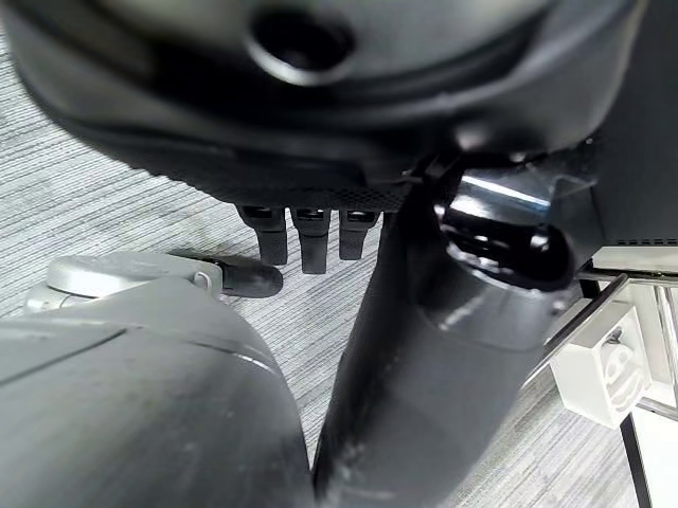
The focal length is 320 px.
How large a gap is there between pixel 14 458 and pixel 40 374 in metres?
0.031

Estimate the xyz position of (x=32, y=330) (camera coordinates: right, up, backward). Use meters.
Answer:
(-0.105, -0.021, -0.105)

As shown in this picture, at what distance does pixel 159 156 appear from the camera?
0.062m

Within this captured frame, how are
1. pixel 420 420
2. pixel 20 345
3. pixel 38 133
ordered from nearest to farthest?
pixel 420 420
pixel 20 345
pixel 38 133

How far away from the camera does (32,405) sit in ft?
0.242

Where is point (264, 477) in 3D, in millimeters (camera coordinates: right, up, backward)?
(-24, -56, -86)

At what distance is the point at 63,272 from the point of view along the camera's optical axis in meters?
0.221

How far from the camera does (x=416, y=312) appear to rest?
65 mm

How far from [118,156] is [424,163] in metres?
0.060

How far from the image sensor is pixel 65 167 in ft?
1.707

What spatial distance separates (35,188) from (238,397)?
0.641 m

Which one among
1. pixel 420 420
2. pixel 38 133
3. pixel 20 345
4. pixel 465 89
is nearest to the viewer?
pixel 465 89

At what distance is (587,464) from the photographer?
1.174 metres

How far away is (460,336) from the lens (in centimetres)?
6.2

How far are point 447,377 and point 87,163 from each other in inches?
26.68

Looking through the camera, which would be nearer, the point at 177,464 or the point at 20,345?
the point at 177,464

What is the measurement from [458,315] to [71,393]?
95mm

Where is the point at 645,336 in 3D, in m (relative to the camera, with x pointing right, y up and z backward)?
(0.824, -0.200, -0.912)

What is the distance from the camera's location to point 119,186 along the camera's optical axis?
1.798ft

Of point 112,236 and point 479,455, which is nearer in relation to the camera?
point 479,455

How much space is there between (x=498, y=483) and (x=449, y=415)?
1173 mm

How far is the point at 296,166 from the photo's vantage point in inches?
2.56

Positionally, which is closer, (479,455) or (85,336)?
(479,455)
